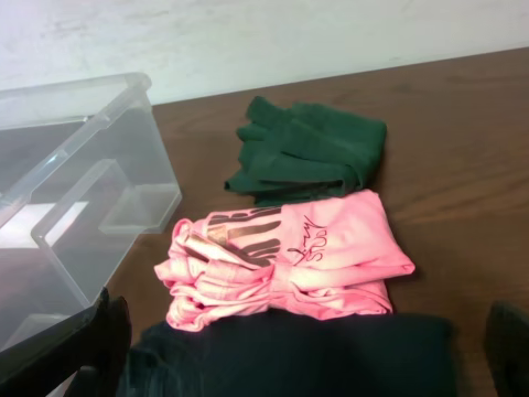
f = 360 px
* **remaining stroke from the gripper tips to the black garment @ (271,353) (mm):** 90
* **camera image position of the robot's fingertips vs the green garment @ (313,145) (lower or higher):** lower
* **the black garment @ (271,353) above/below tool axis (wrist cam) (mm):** down 110
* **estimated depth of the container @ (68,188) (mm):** 244
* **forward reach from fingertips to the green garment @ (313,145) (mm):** 258
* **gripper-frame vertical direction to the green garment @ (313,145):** down
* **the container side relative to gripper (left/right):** left
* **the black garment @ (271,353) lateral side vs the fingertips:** left
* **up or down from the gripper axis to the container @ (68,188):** down
